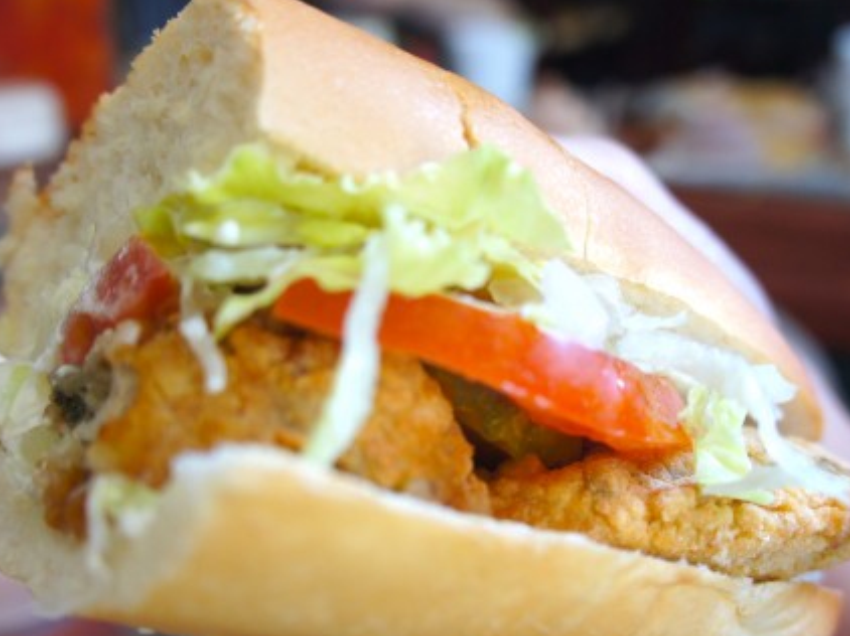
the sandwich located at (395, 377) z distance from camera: 23 centimeters
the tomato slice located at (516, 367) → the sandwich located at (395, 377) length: 2 centimeters
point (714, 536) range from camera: 26 centimeters
